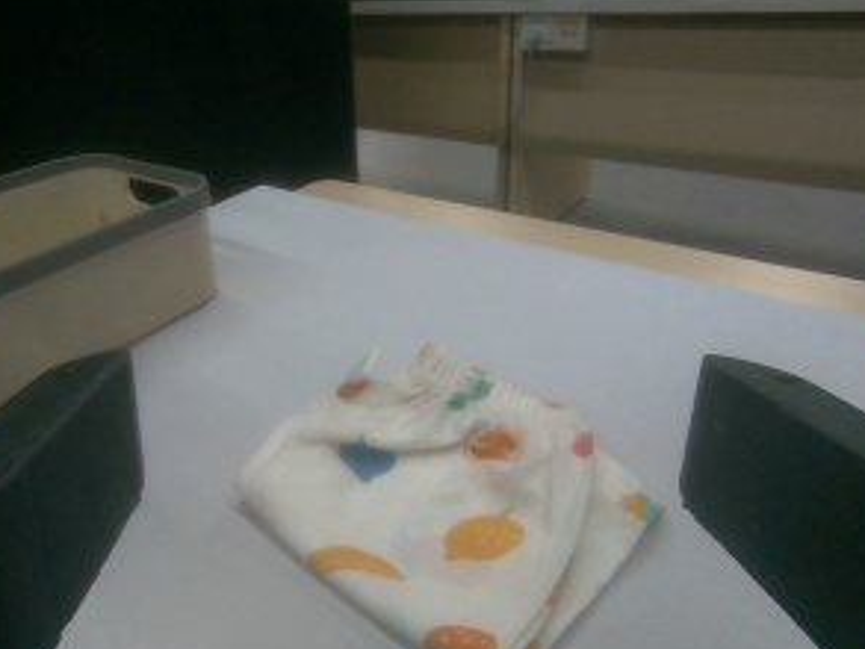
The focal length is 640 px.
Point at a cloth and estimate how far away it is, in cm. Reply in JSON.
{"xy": [435, 485], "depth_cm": 30.2}
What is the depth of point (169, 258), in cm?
44.8
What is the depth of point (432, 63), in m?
1.801
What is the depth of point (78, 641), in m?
0.256
